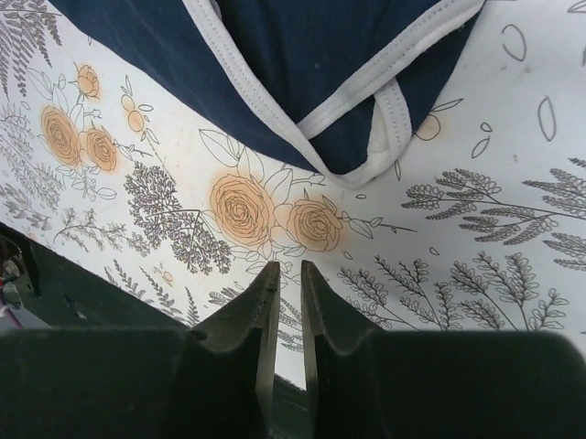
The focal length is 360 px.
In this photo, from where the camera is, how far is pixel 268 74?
13.3 centimetres

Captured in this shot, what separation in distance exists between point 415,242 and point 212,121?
0.322 feet

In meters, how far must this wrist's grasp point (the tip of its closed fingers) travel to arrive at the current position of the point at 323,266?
0.028

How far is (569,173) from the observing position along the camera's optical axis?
10.9 cm

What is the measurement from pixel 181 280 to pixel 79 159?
105 mm

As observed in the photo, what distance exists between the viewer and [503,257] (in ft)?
0.425

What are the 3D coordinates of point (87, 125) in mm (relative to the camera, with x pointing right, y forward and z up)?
(-125, 217, 60)

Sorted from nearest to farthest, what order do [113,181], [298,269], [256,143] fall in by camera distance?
[256,143], [298,269], [113,181]

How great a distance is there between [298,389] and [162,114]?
177mm

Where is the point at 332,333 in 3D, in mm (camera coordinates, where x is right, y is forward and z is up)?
(8, 76, -23)

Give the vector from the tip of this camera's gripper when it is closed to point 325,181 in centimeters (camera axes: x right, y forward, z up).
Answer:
(1.5, 0.4, 3.7)

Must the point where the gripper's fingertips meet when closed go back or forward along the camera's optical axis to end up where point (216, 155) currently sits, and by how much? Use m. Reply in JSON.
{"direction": "forward", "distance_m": 0.027}

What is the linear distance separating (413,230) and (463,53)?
0.064 metres

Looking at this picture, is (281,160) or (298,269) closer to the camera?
(281,160)

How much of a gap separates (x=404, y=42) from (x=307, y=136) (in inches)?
2.09

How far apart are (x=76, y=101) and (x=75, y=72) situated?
0.018m

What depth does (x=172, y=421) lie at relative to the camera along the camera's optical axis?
0.034 m

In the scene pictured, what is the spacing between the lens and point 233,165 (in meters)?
0.173

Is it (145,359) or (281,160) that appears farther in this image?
(281,160)

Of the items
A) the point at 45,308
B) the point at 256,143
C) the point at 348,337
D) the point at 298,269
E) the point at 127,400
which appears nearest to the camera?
the point at 127,400

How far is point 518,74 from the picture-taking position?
0.106 m

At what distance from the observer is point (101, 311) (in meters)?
0.316

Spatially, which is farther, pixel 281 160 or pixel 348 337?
pixel 281 160

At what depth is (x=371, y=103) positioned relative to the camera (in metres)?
0.128

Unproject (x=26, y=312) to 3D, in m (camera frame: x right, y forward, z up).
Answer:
(-0.317, 0.421, -0.105)

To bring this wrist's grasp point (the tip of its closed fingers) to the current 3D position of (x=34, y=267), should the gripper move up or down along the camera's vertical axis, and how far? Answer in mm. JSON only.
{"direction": "down", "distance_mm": 24}

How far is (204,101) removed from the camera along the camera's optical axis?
142 millimetres
